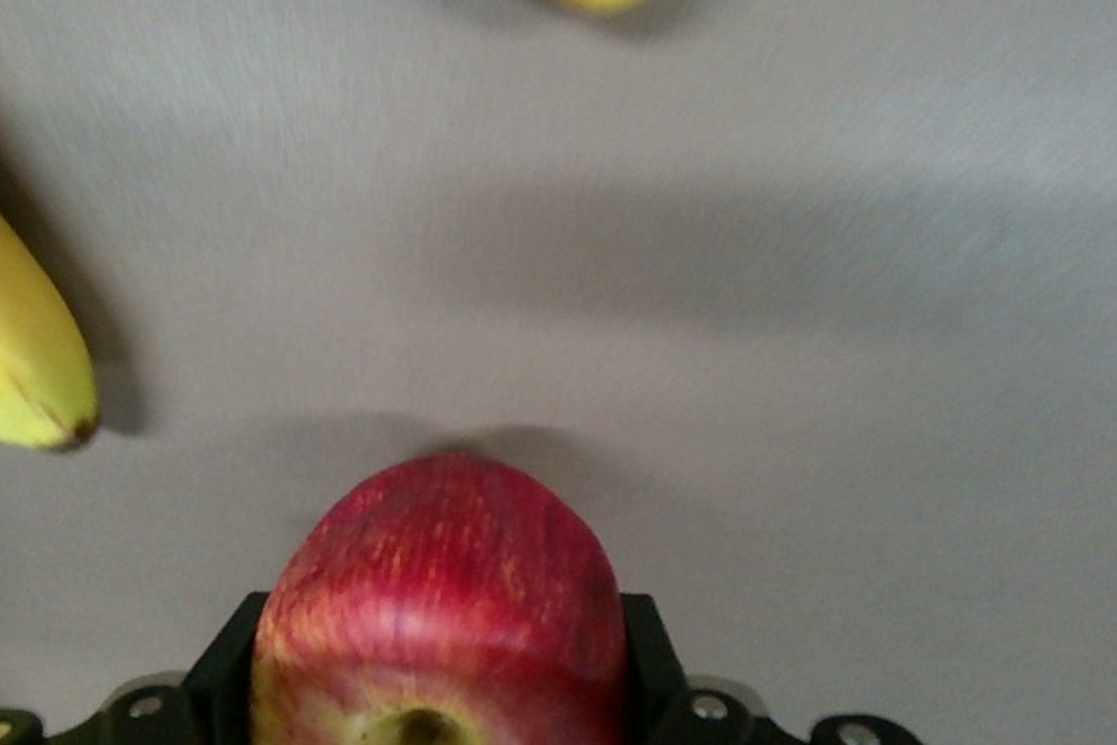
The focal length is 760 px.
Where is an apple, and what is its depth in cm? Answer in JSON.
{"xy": [439, 671], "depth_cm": 11.5}
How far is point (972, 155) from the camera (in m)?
0.16
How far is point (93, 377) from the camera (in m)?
0.18
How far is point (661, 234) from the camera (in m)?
0.17
